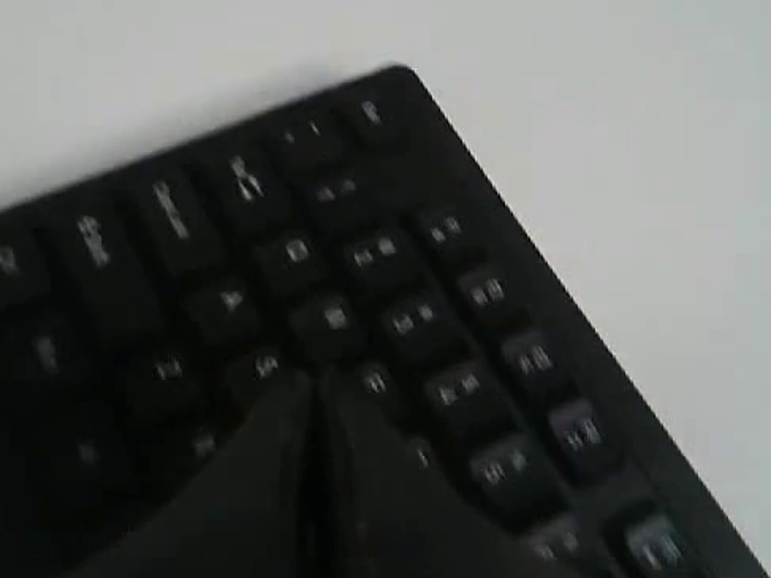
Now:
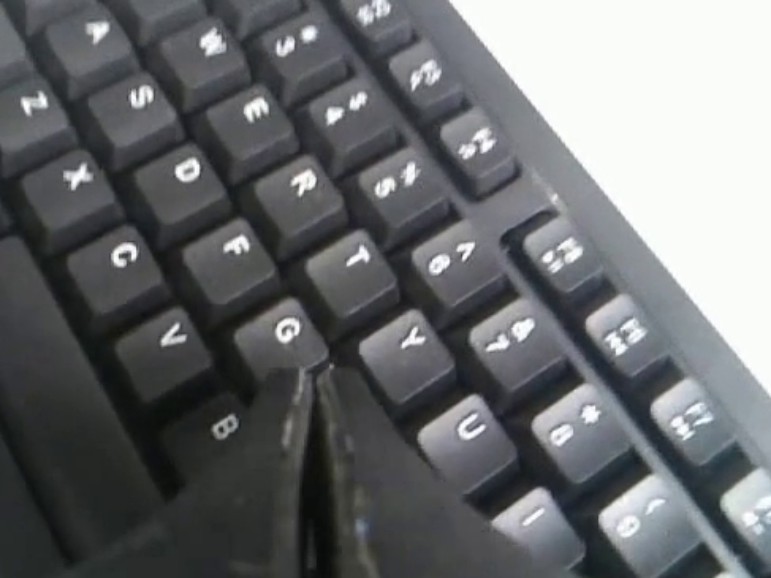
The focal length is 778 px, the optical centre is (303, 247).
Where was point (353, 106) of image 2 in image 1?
[470, 397]
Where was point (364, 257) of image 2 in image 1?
hidden
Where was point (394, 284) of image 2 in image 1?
out of view
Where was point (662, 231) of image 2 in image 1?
[755, 524]
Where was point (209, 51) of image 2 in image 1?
[335, 330]
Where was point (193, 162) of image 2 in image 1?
hidden
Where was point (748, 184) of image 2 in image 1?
out of view
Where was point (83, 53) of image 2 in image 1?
[218, 326]
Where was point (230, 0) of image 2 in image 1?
[355, 278]
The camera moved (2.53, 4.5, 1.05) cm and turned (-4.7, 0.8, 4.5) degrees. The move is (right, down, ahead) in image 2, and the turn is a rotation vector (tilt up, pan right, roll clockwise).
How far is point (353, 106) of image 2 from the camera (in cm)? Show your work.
Same point in image 1: (470, 397)
Lens distortion: small
Corrected for the turn = (470, 397) rotated by (4.7, -0.8, -4.5) degrees = (465, 319)
Parallax in y = 319 − 106 = 213 px
Pixels from centre = 319 − 247 = 72 px
Depth = (focal length × move down − pixels from centre × move ahead) / parallax = (778 × 4.5 − 72 × 1.05) / 213 = (3501 − 75.6) / 213 = 3425.4 / 213 = 16.1 cm
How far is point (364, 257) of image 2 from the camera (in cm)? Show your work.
Same point in image 1: hidden, so can't triangulate
Estimated depth ≈ 15.1 cm
